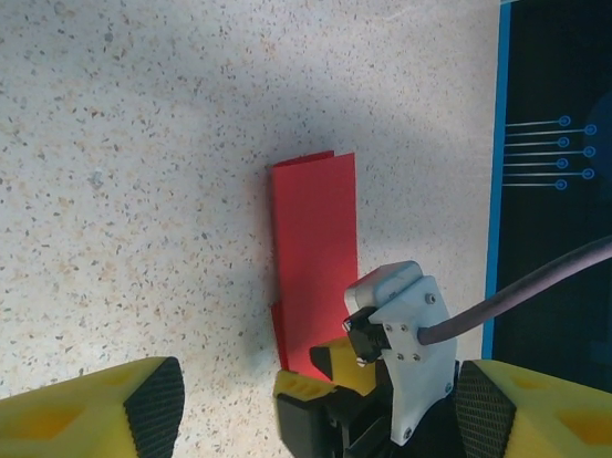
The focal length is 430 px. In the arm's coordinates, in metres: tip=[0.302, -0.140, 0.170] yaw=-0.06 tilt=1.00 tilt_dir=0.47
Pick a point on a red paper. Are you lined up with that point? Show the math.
Red paper: at (314, 187)
Spot straight below the gripper: (31, 289)
Offset right in the image ≈ 0.186 m
Offset up in the image ≈ 0.052 m
Image right, in the arm's axes = (cos(yaw), sin(yaw)) = (cos(-0.06), sin(-0.06)) = (0.998, -0.060)
Image up, in the arm's axes = (-sin(yaw), cos(yaw)) = (0.060, 0.998)
Move = offset right × image right + offset up × image up = 0.186 × (0.998, -0.060) + 0.052 × (0.060, 0.998) = (0.189, 0.041) m
New position = tip + move = (0.302, -0.140) + (0.189, 0.041) = (0.491, -0.099) m
Length of the move = √(0.189² + 0.041²) = 0.193 m
Lined up (within 0.02 m)? 0.193 ≥ 0.02, so no
